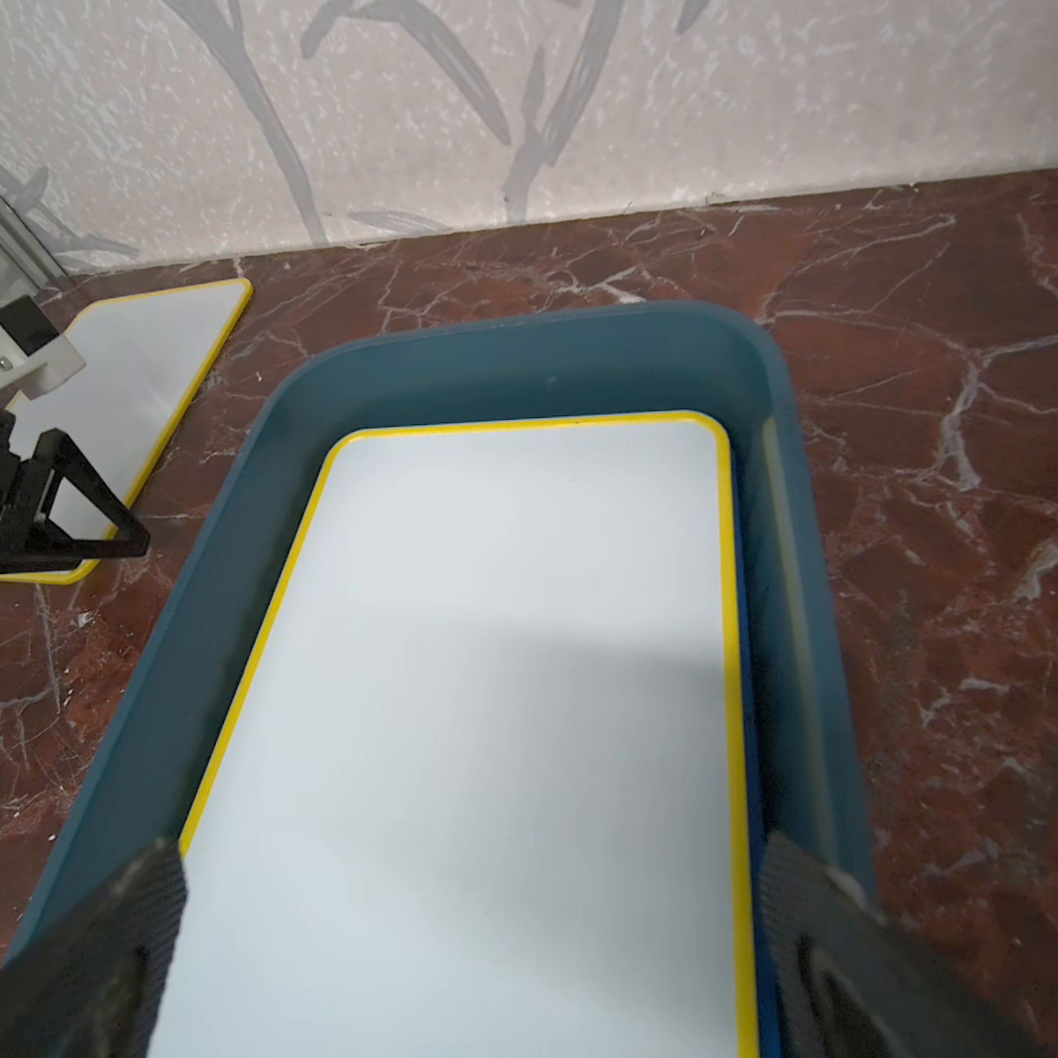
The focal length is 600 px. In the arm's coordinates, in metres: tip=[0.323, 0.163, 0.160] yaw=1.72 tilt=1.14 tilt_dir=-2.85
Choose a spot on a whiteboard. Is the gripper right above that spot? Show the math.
Whiteboard: at (467, 831)
Spot straight below the gripper: (584, 948)
Offset right in the image ≈ -0.039 m
Offset up in the image ≈ 0.034 m
Image right, in the arm's axes = (cos(yaw), sin(yaw)) = (cos(1.72), sin(1.72)) = (-0.149, 0.989)
Image up, in the arm's axes = (-sin(yaw), cos(yaw)) = (-0.989, -0.149)
Move = offset right × image right + offset up × image up = -0.039 × (-0.149, 0.989) + 0.034 × (-0.989, -0.149) = (-0.028, -0.044) m
Goal = tip + move = (0.323, 0.163) + (-0.028, -0.044) = (0.295, 0.119) m
Distance to move = √((-0.028)² + (-0.044)²) = 0.052 m
Lined up (within 0.02 m)? 0.052 ≥ 0.02, so no
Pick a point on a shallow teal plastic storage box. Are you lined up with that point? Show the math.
Shallow teal plastic storage box: at (667, 354)
Spot straight below the gripper: (584, 948)
Offset right in the image ≈ 0.067 m
Offset up in the image ≈ 0.218 m
Image right, in the arm's axes = (cos(yaw), sin(yaw)) = (cos(1.72), sin(1.72)) = (-0.149, 0.989)
Image up, in the arm's axes = (-sin(yaw), cos(yaw)) = (-0.989, -0.149)
Move = offset right × image right + offset up × image up = 0.067 × (-0.149, 0.989) + 0.218 × (-0.989, -0.149) = (-0.226, 0.034) m
Goal = tip + move = (0.323, 0.163) + (-0.226, 0.034) = (0.097, 0.197) m
Distance to move = √((-0.226)² + 0.034²) = 0.229 m
Lined up (within 0.02 m)? 0.229 ≥ 0.02, so no
